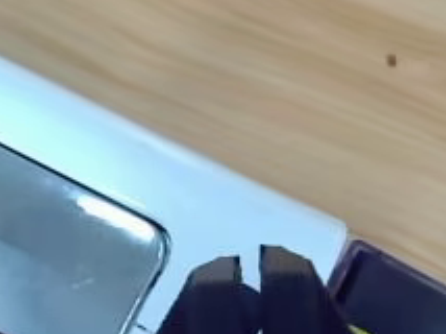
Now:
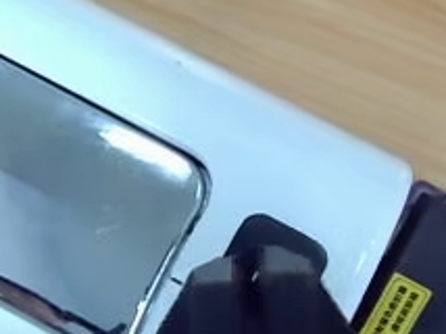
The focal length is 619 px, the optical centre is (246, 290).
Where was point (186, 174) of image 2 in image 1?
[150, 236]
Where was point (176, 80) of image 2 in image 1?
[142, 158]
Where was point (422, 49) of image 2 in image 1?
[371, 120]
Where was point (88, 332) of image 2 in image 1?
out of view
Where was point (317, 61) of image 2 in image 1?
[278, 131]
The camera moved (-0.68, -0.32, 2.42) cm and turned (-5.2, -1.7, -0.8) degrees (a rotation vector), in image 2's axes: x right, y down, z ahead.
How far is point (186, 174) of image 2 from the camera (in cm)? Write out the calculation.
Match in image 1: (150, 236)
Lens distortion: small
Without the rotation = (150, 236) rotated by (5.2, 1.7, 0.8) degrees = (169, 178)
Disparity in x = 169 − 186 = -17 px
Pixels from centre = 169 − 246 = -77 px
Depth = (focal length × move right − pixels from centre × move ahead) ÷ disparity = (619 × (-0.68) − (-77) × 2.42) ÷ (-17) = (-420.92 − (-186.34)) ÷ (-17) = -234.58 ÷ (-17) = 13.8 cm
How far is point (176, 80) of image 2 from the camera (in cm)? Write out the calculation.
Match in image 1: (142, 158)
Lens distortion: small
Without the rotation = (142, 158) rotated by (5.2, 1.7, 0.8) degrees = (161, 97)
Disparity in y = 97 − 80 = 17 px
Pixels from centre = 97 − 290 = -193 px
Depth = (focal length × move down − pixels from centre × move ahead) ÷ disparity = (619 × (-0.32) − (-193) × 2.42) ÷ 17 = (-198.08 − (-467.06)) ÷ 17 = 268.98 ÷ 17 = 15.8 cm
